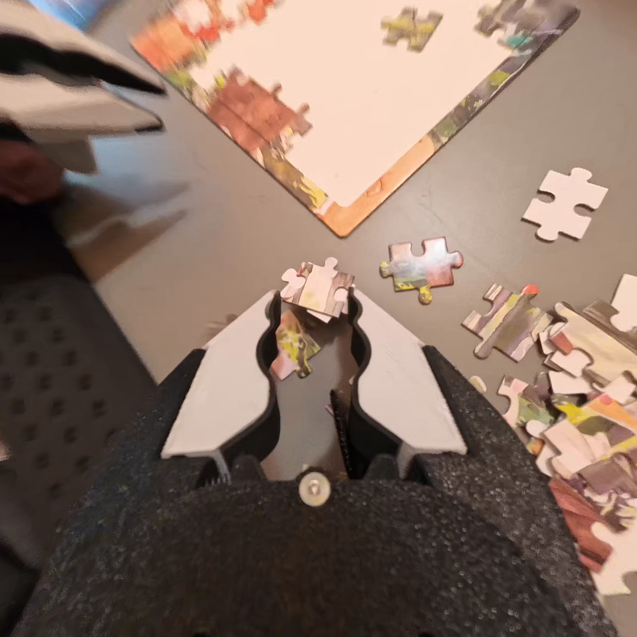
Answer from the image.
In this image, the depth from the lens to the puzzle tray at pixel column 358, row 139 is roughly 0.189 m.
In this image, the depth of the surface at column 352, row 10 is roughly 0.213 m.
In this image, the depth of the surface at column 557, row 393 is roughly 0.134 m.
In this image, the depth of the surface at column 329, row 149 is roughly 0.192 m.
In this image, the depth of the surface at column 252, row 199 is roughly 0.198 m.
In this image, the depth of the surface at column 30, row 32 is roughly 0.137 m.
